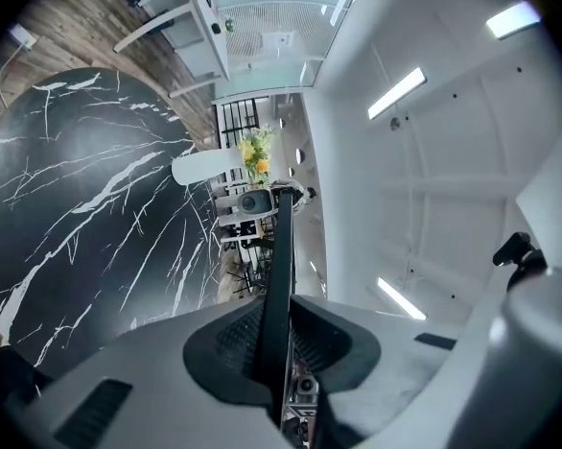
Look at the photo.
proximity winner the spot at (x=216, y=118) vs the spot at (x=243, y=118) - The spot at (x=216, y=118).
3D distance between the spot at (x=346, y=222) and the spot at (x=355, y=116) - 2.70m.
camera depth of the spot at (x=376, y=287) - 3.54m.
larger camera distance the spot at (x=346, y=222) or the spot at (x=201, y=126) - The spot at (x=346, y=222).
